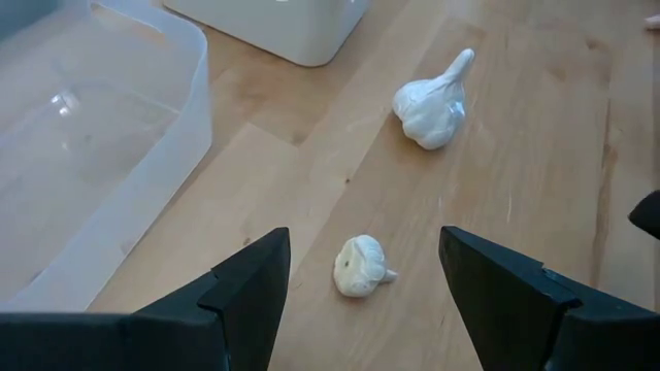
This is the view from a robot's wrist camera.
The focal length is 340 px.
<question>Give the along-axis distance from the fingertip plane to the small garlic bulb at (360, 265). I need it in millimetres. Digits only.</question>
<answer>70</answer>
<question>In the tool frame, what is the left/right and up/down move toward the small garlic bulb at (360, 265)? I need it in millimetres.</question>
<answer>right by 6, down by 52</answer>
